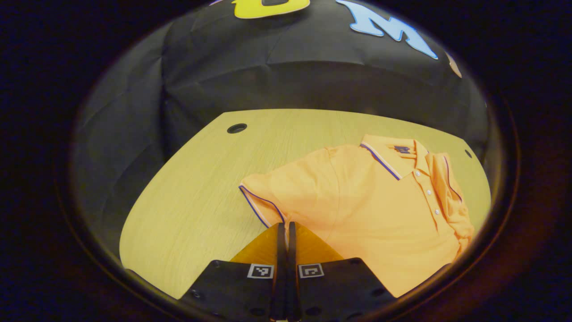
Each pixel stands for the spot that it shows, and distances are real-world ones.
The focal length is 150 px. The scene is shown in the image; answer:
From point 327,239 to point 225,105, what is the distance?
603 millimetres

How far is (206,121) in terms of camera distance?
576mm

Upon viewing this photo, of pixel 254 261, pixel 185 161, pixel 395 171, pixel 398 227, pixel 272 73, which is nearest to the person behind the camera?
pixel 254 261

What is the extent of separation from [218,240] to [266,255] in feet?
0.373

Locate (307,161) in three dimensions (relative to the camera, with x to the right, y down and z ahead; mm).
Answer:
(35, -6, 229)

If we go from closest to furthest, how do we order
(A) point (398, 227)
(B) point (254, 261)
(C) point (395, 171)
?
(B) point (254, 261), (A) point (398, 227), (C) point (395, 171)

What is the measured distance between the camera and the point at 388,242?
0.123 metres

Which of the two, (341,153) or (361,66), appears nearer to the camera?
(341,153)

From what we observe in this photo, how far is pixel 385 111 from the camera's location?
0.383 m

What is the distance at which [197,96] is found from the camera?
19.09 inches

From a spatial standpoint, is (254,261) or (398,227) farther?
(398,227)

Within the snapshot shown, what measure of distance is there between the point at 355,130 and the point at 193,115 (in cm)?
69.8

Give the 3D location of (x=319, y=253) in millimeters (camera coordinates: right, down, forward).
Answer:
(25, 75, 85)

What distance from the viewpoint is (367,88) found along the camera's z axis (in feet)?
1.148

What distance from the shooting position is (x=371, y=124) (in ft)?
1.110

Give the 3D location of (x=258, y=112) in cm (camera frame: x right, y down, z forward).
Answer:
(-9.9, -20.9, 46.5)

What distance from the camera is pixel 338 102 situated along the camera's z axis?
414 mm

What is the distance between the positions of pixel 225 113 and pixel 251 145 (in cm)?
31.7

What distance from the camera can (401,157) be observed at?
0.219 meters

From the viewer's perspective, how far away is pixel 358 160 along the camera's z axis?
0.221 metres

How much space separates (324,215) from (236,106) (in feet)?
1.752

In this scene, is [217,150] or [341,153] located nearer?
[341,153]

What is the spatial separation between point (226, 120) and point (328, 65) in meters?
0.396
